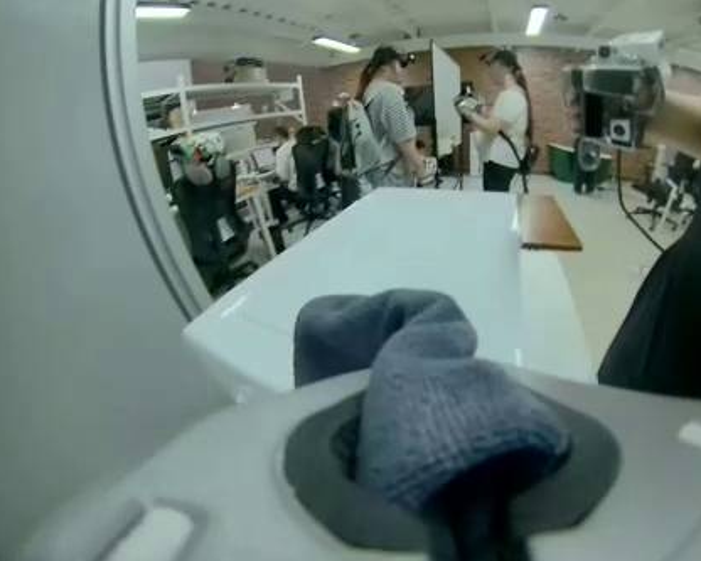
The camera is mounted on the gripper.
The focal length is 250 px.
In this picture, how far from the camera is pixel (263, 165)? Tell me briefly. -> The camera sees pixel (263, 165) at a depth of 280.2 cm.
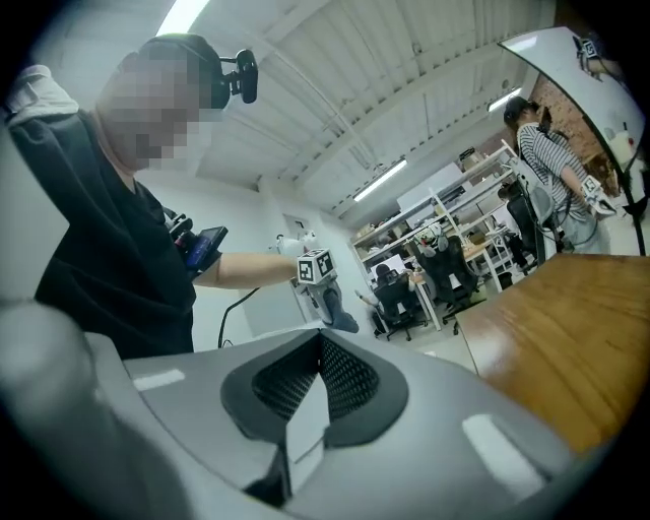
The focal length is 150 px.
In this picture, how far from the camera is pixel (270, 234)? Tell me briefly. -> The camera sees pixel (270, 234) at a depth of 173.2 cm.
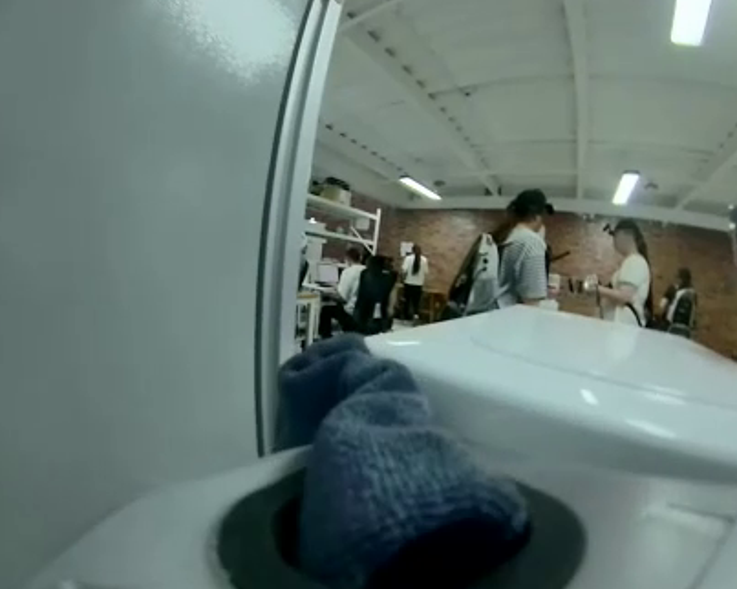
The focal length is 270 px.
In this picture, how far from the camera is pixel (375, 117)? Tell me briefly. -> The camera sees pixel (375, 117) at a depth of 286.7 cm.
